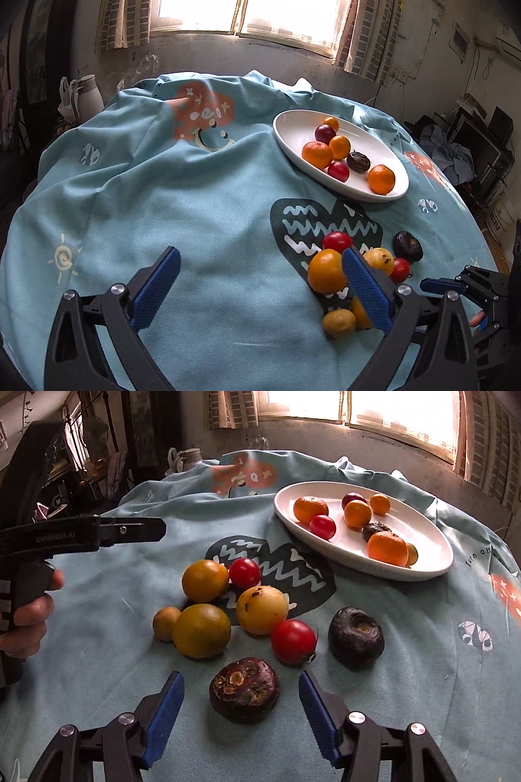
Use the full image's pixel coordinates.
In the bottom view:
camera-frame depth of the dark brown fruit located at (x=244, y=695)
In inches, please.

4.7

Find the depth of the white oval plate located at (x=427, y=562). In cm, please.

20.1

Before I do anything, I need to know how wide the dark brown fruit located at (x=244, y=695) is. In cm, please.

4.1

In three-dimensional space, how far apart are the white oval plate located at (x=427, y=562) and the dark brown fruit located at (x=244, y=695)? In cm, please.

26.9

